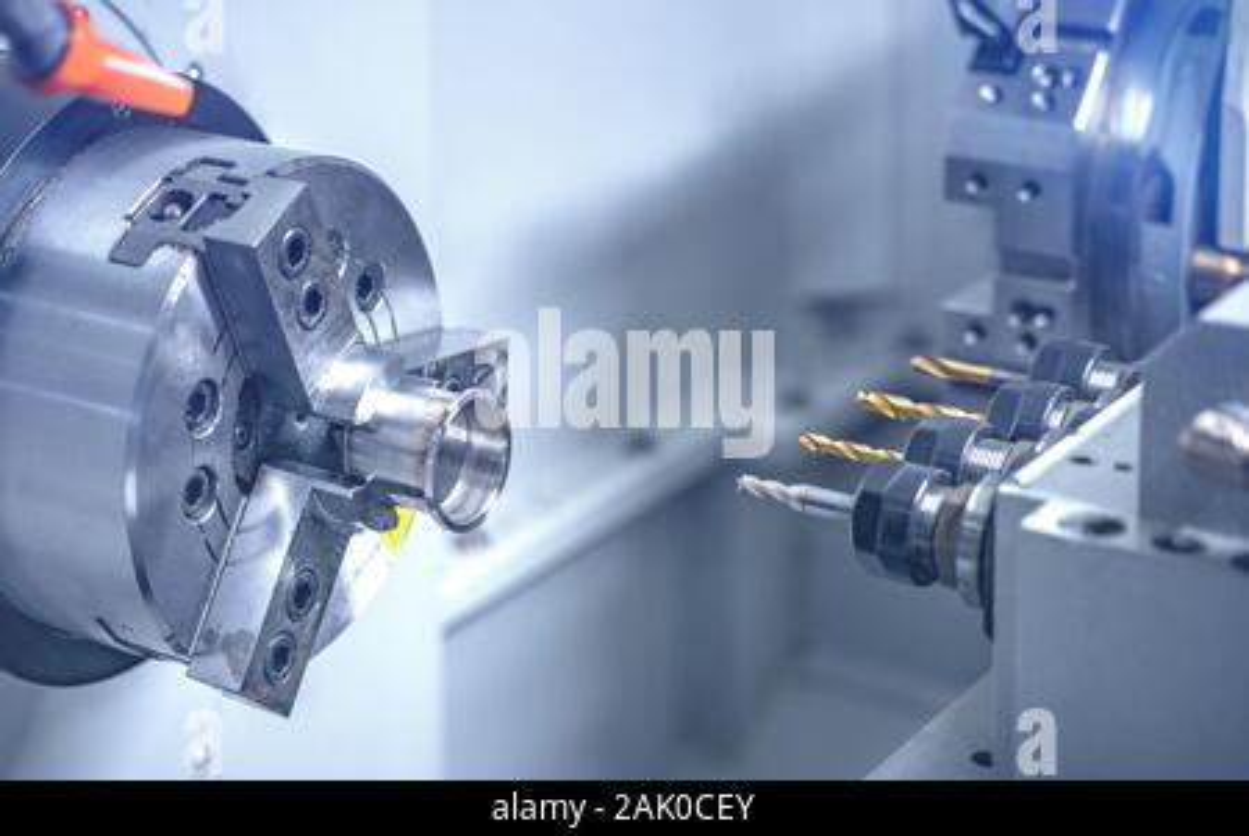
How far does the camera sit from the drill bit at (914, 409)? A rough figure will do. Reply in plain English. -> 1.4 meters.
